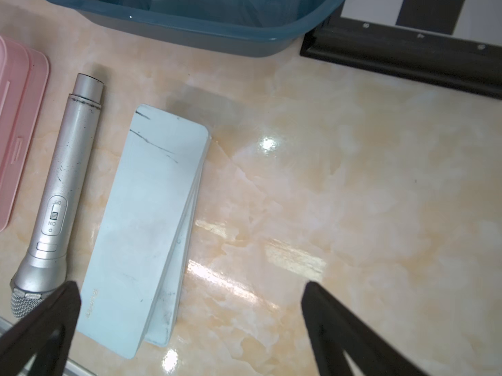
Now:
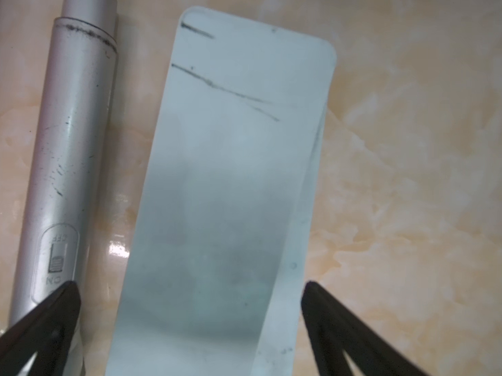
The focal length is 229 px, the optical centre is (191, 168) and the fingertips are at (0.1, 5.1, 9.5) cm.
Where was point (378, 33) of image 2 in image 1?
[257, 105]
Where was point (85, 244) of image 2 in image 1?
[71, 209]
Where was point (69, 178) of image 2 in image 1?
[65, 172]
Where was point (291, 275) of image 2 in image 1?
[177, 246]
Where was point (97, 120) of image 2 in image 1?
[84, 145]
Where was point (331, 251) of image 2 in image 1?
[220, 243]
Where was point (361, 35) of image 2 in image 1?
[246, 106]
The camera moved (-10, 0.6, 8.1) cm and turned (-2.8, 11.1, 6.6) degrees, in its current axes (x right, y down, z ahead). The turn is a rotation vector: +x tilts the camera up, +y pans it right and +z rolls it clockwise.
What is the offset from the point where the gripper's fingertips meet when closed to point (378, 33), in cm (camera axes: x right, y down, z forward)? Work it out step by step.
Same point in image 1: (257, 105)
Lens distortion: small
Without the rotation = (257, 105) rotated by (2.8, -11.1, -6.6) degrees = (204, 91)
Shift in x = 204 - 378 = -174 px
Pixels from centre = 204 - 191 = 13 px
Depth = (focal length × move right - pixels from centre × move ahead) / shift = (229 × (-10) - 13 × 8.1) / (-174) = (-2290 - 105.3) / (-174) = -2395.3 / (-174) = 13.8 cm
Right of the camera ≈ 11.3 cm
Down from the camera ≈ -7.6 cm
Offset = (right, down, depth) - fingertips = (11.3, -7.6, 13.8) - (0.1, 5.1, 9.5) = (11.2, -12.7, 4.3) cm
If I closed now, would that point be between the fingertips? no
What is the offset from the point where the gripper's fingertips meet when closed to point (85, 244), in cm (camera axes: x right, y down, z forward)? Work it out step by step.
Same point in image 1: (71, 209)
Lens distortion: small
Without the rotation = (71, 209) rotated by (2.8, -11.1, -6.6) degrees = (15, 220)
Shift in x = 15 - 85 = -70 px
Pixels from centre = 15 - 191 = -176 px
Depth = (focal length × move right - pixels from centre × move ahead) / shift = (229 × (-10) - (-176) × 8.1) / (-70) = (-2290 - (-1425.6)) / (-70) = -864.4 / (-70) = 12.3 cm
Right of the camera ≈ -5.7 cm
Down from the camera ≈ 3.8 cm
Offset = (right, down, depth) - fingertips = (-5.7, 3.8, 12.3) - (0.1, 5.1, 9.5) = (-5.8, -1.3, 2.8) cm
If I closed now, would that point be between the fingertips? no
